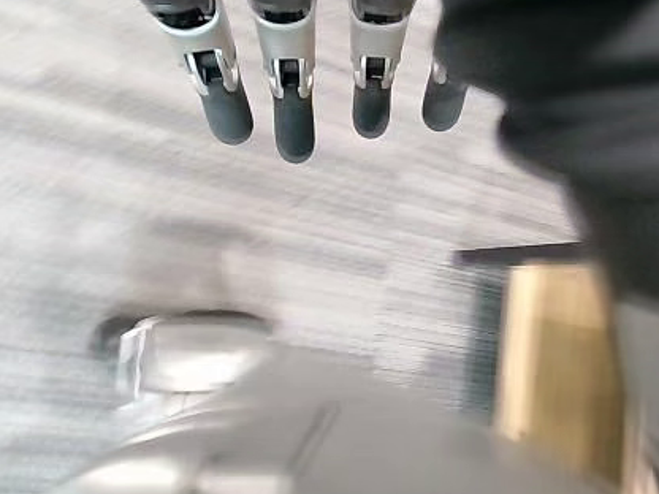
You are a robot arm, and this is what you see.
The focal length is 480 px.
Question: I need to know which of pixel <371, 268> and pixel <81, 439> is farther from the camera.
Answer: pixel <371, 268>

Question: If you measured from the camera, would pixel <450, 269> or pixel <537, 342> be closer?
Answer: pixel <537, 342>

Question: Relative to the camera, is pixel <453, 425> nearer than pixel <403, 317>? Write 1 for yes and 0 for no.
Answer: 1

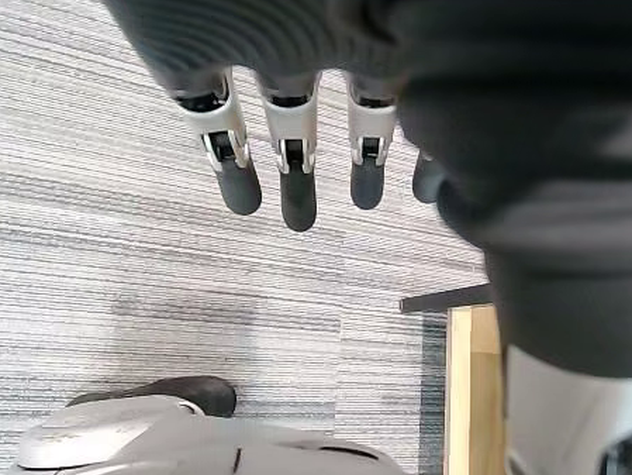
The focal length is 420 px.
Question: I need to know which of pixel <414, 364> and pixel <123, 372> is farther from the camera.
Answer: pixel <414, 364>

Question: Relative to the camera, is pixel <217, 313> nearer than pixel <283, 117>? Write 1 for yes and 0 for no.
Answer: 0

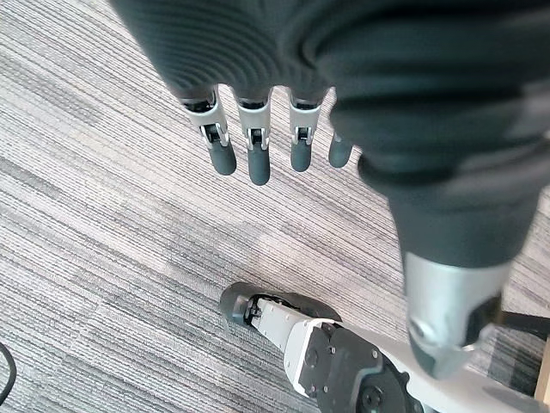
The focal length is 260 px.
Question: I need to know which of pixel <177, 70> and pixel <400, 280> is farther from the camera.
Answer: pixel <400, 280>

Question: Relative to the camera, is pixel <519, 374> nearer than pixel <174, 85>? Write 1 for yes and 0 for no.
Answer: 0

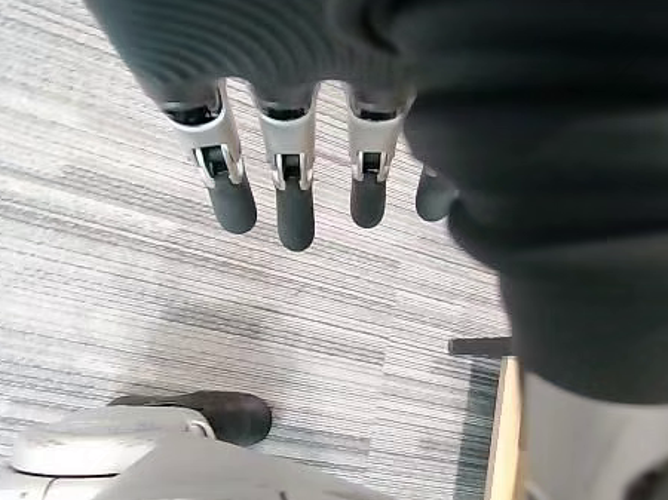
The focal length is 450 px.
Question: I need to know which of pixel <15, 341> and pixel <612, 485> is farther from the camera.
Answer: pixel <15, 341>

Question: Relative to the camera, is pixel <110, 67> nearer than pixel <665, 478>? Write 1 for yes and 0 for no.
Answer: 0

